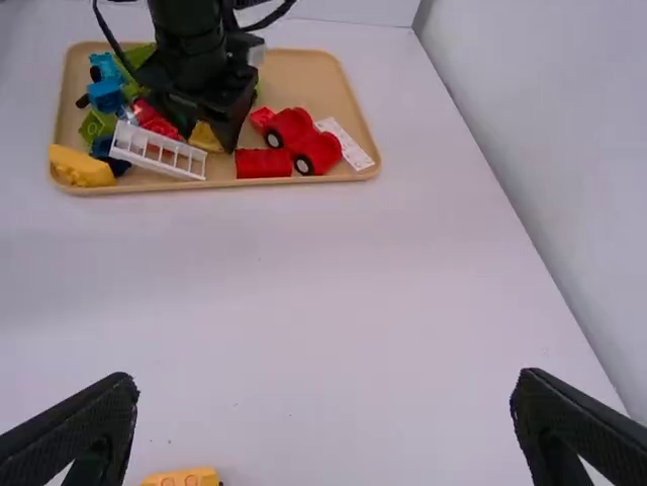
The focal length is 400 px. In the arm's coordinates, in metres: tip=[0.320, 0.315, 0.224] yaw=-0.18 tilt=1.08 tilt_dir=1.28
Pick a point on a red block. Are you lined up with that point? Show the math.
Red block: at (255, 162)
Spot straight below the gripper: (259, 484)
Error right in the picture: about -0.036 m
Error up in the picture: about 0.317 m
Picture right, in the arm's axes = (cos(yaw), sin(yaw)) = (cos(-0.18), sin(-0.18)) = (0.984, -0.179)
Picture up, in the arm's axes = (-sin(yaw), cos(yaw)) = (0.179, 0.984)
Move = error right * picture right + error up * picture up = -0.036 * (0.984, -0.179) + 0.317 * (0.179, 0.984) = (0.021, 0.318) m
Goal = tip + move = (0.320, 0.315) + (0.021, 0.318) = (0.341, 0.633) m
Distance to move = sqrt(0.021^2 + 0.318^2) = 0.319 m
Lined up (within 0.02 m)? 0.319 >= 0.02, so no
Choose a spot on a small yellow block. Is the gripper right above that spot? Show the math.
Small yellow block: at (203, 139)
Spot straight below the gripper: (259, 484)
Error right in the picture: about -0.098 m
Error up in the picture: about 0.342 m
Picture right, in the arm's axes = (cos(yaw), sin(yaw)) = (cos(-0.18), sin(-0.18)) = (0.984, -0.179)
Picture up, in the arm's axes = (-sin(yaw), cos(yaw)) = (0.179, 0.984)
Move = error right * picture right + error up * picture up = -0.098 * (0.984, -0.179) + 0.342 * (0.179, 0.984) = (-0.035, 0.354) m
Goal = tip + move = (0.320, 0.315) + (-0.035, 0.354) = (0.285, 0.669) m
Distance to move = sqrt((-0.035)^2 + 0.354^2) = 0.356 m
Lined up (within 0.02 m)? 0.356 >= 0.02, so no
